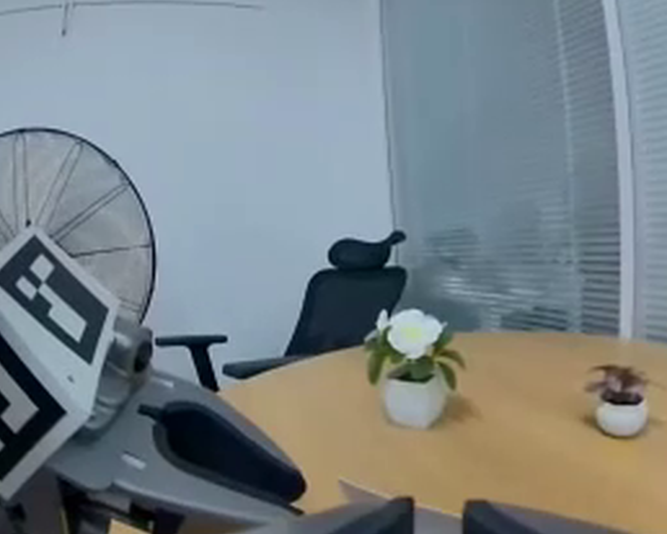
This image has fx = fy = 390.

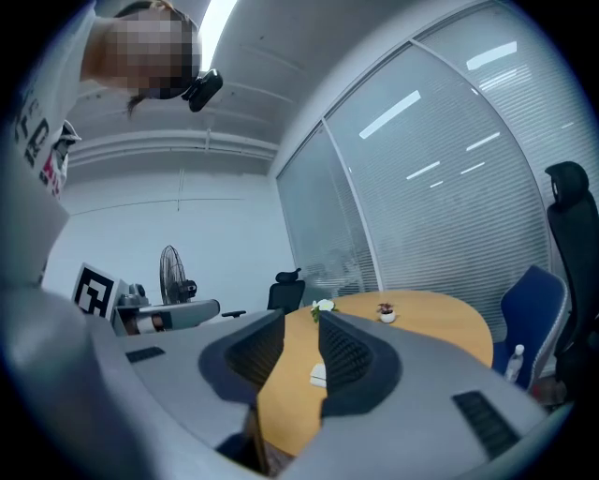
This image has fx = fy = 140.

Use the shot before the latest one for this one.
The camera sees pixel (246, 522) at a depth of 6.6 inches.
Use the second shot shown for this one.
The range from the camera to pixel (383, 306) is 20.0 inches.
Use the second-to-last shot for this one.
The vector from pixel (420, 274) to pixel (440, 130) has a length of 22.8 inches.
